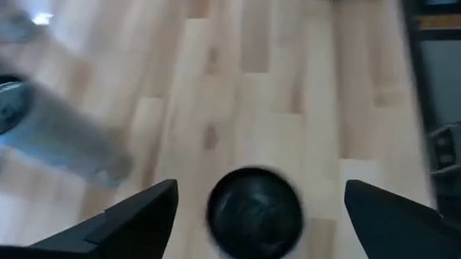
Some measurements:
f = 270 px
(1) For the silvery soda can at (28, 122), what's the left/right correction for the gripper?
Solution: 16.6 cm to the left
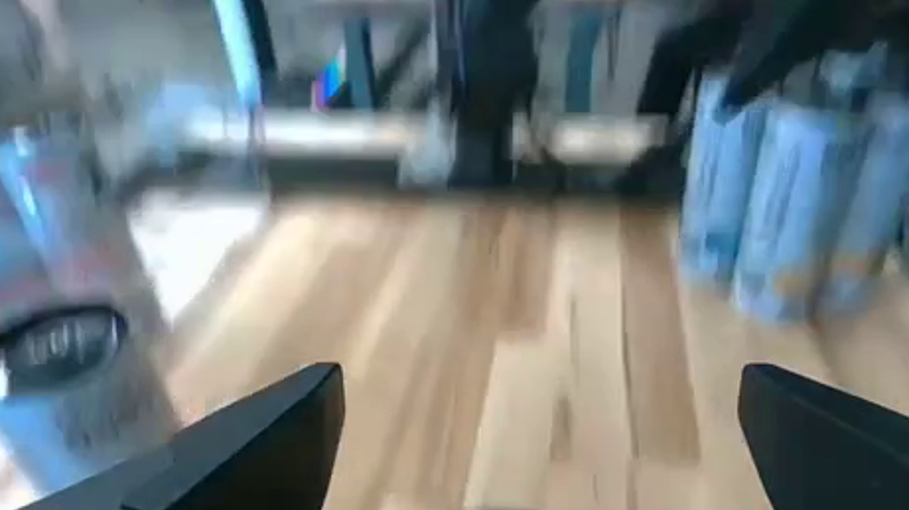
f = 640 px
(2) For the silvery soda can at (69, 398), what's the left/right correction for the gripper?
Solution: 15.7 cm to the left
